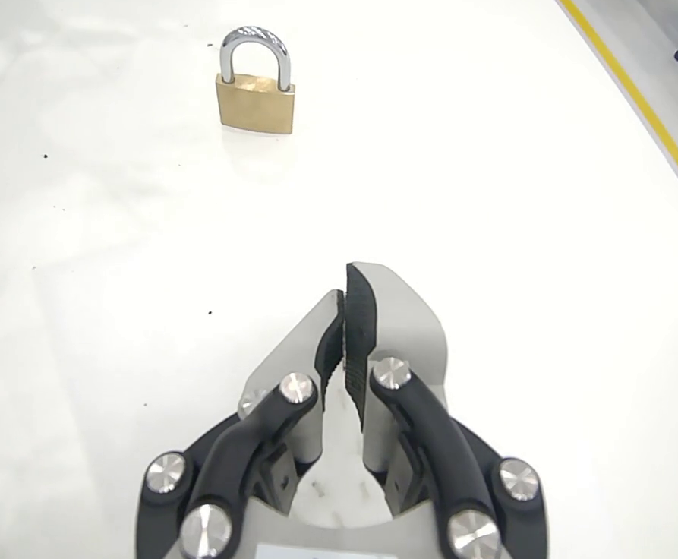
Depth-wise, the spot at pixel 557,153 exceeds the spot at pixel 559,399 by 6.9 centimetres.
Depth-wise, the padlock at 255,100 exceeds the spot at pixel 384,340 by 11.2 centimetres.
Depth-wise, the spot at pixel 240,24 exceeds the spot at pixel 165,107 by 3.7 centimetres.
